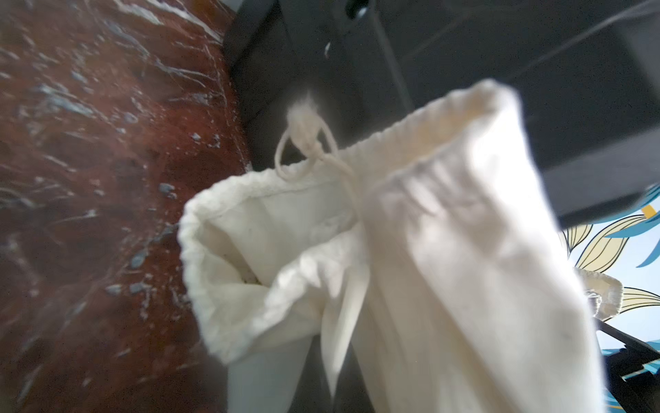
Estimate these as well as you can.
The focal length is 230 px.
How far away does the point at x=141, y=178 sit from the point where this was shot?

Roughly 112 millimeters

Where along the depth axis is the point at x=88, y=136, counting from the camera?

Roughly 102 millimeters

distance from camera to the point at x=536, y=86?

Roughly 66 millimeters

